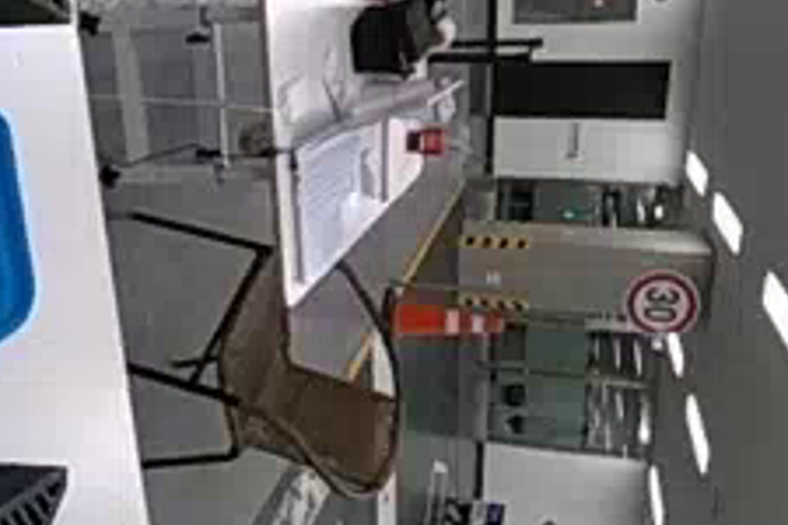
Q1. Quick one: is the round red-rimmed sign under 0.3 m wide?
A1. No.

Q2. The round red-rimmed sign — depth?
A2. 4.82 m.

